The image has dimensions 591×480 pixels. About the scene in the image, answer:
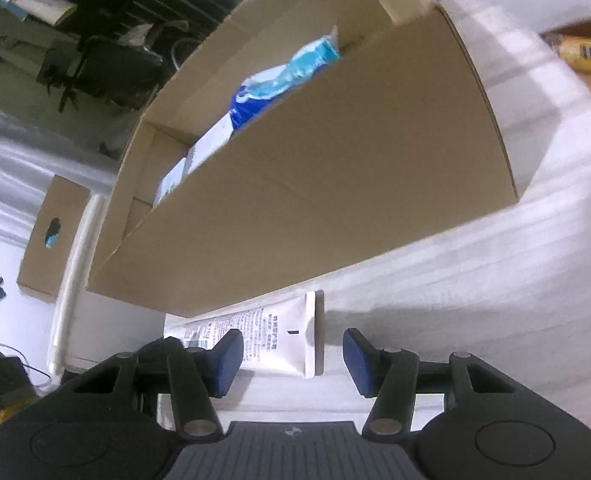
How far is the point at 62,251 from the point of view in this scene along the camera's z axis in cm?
62.7

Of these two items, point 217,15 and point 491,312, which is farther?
point 217,15

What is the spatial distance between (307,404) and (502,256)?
0.134 meters

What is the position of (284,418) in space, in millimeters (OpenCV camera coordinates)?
(-7, 111, 177)

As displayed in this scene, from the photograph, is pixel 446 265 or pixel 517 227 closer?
pixel 517 227

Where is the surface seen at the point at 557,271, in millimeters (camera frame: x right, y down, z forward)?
(107, 10, 97)

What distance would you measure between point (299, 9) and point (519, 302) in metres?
0.243

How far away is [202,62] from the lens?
0.251 m

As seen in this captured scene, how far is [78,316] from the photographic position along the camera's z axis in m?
0.534

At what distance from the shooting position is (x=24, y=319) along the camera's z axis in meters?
1.213

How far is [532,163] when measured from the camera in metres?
0.118

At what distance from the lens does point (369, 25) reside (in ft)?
0.670

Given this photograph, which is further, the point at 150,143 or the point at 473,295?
the point at 150,143

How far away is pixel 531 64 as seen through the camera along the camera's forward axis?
13.1 cm

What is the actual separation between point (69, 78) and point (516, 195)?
6.126 ft

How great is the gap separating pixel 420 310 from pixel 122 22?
2.553 meters

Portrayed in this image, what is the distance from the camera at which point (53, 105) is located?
4.188ft

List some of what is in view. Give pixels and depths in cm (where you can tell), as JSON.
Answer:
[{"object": "tube", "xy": [275, 335]}, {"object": "yellow pack", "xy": [585, 52]}, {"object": "smaller cardboard box", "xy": [49, 246], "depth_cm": 60.7}]
